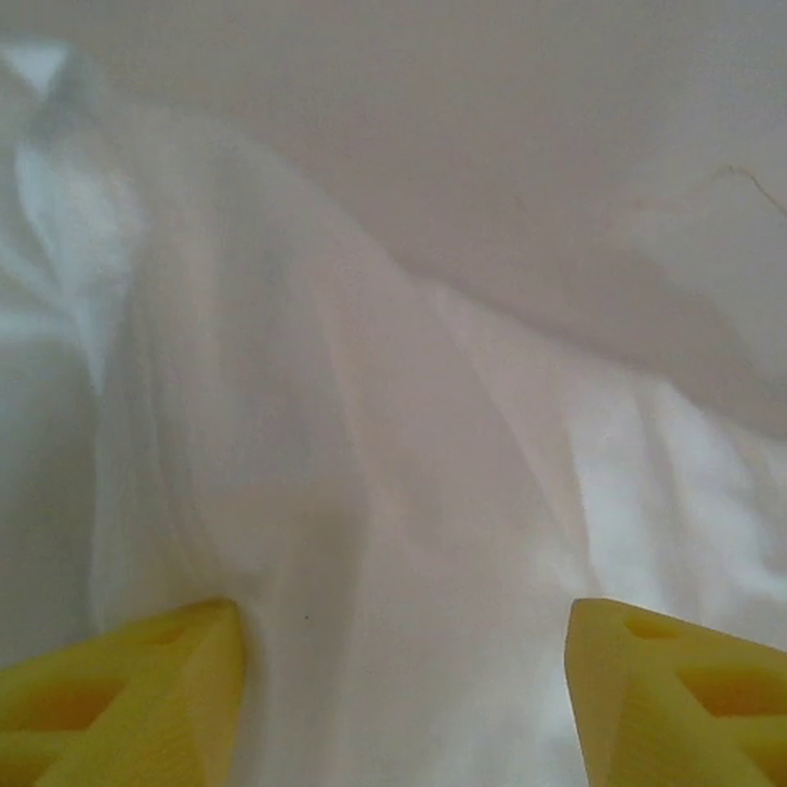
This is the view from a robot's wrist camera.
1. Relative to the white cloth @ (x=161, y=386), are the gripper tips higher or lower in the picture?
lower
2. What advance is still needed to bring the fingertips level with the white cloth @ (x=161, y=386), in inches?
about 1.3 in
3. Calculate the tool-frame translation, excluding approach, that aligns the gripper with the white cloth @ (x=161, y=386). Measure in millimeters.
42 mm left, 24 mm up
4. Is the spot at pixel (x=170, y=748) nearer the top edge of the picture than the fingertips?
no
